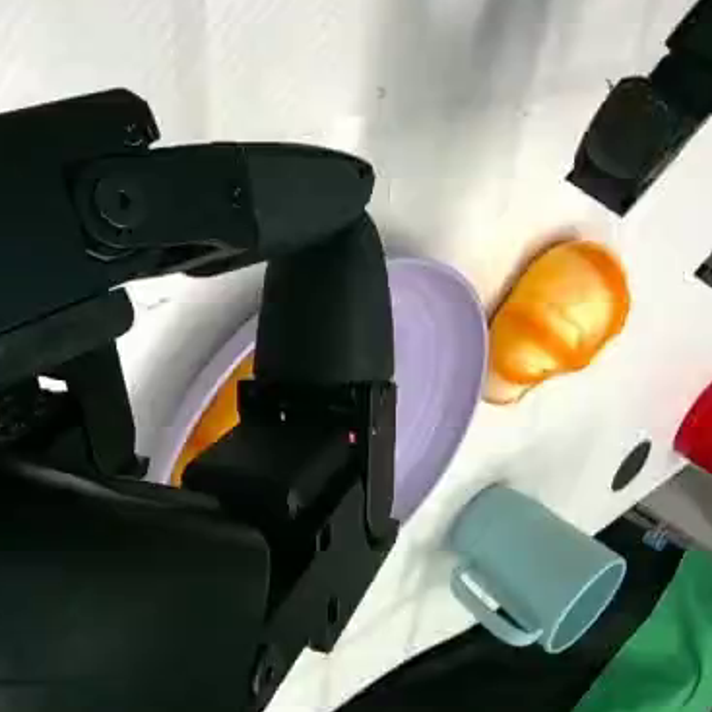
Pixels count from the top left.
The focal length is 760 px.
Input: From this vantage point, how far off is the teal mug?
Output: Around 48.5 cm.
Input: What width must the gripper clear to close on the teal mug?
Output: It measures about 10.8 cm.
